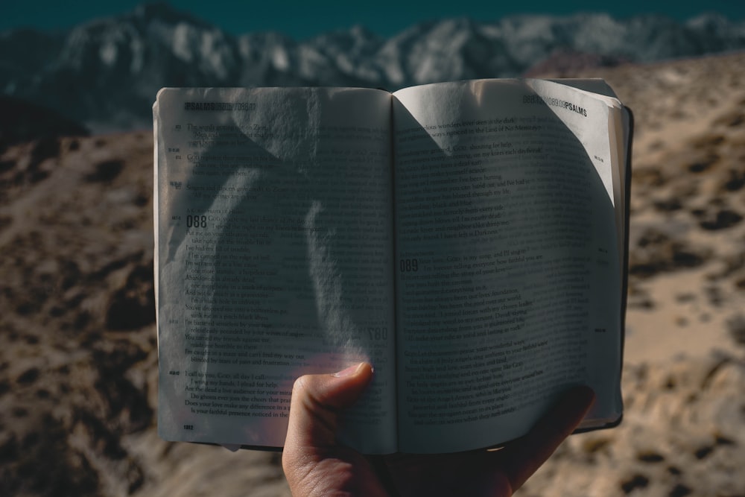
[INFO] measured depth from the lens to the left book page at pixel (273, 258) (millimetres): 364
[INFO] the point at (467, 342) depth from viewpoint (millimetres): 355
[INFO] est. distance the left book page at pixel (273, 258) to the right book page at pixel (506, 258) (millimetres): 125
